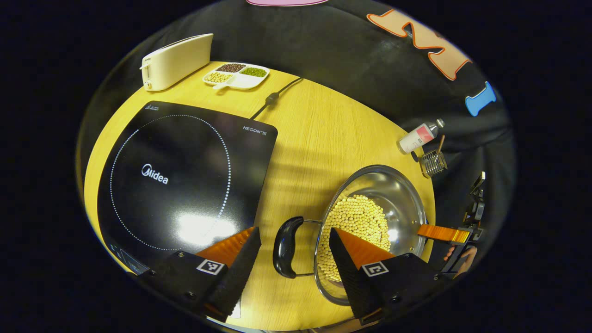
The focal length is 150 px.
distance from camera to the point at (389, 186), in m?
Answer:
Around 0.236 m.
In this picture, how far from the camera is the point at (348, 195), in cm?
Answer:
Roughly 24.6 cm from the viewpoint.
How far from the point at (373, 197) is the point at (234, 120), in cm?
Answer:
28.2 cm
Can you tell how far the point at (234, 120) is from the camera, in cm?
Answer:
18.1 cm, roughly.
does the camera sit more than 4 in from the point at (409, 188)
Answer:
Yes
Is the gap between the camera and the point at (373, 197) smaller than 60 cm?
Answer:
Yes
